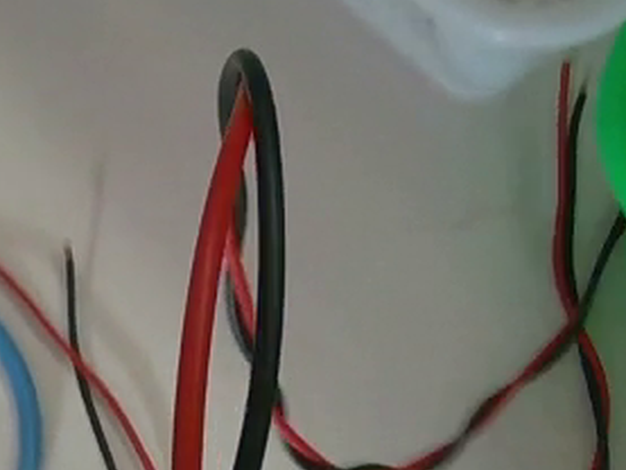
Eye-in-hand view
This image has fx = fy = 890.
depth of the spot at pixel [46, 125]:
37.6 cm
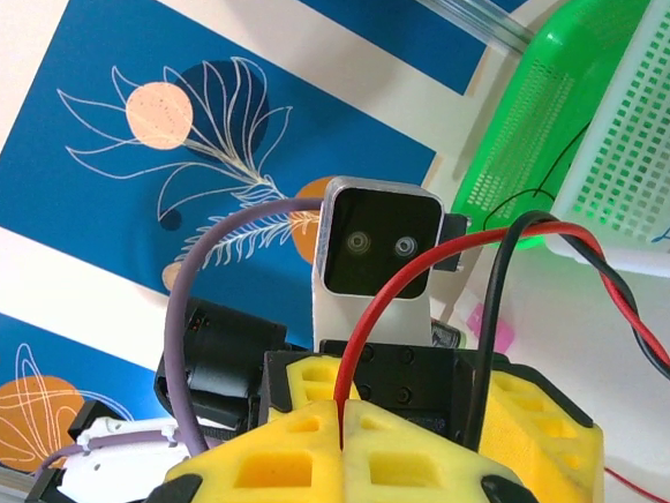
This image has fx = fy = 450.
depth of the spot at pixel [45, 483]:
35.8 cm
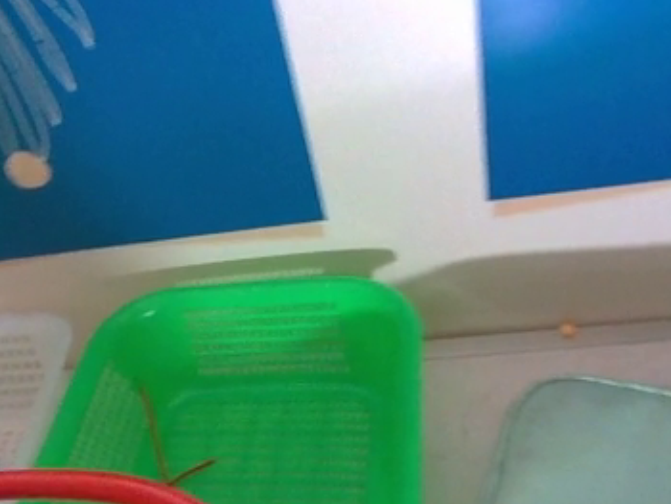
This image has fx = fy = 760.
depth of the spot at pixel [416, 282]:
64.9 cm
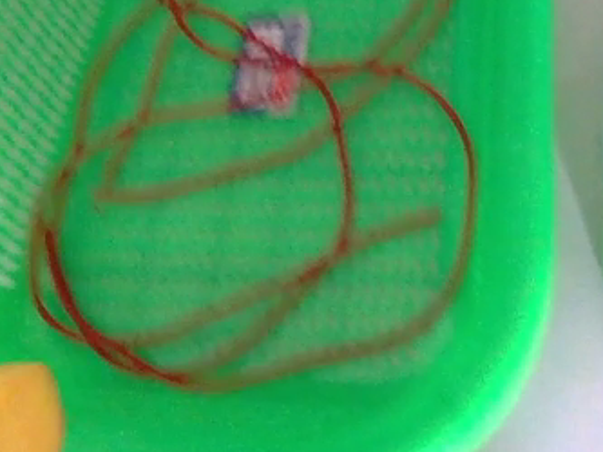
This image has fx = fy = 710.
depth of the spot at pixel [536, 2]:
19.7 cm
